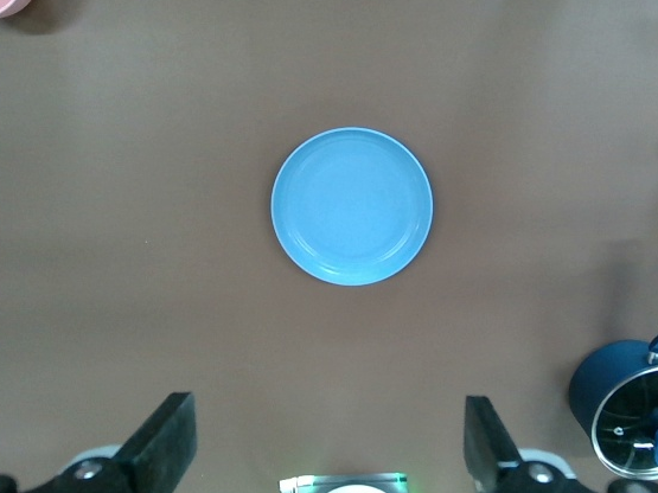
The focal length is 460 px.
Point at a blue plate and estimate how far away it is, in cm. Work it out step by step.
Location: (352, 196)
Endpoints: (272, 206), (432, 206)
Span in pixels = 432 - 272 = 160 px
Actual span ≈ 20.1 cm
Depth = focal length × actual span / span in pixels = 460 × 20.1 / 160 = 57.8 cm
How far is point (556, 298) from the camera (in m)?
0.632
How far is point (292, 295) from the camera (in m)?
0.621
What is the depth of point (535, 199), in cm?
59.4
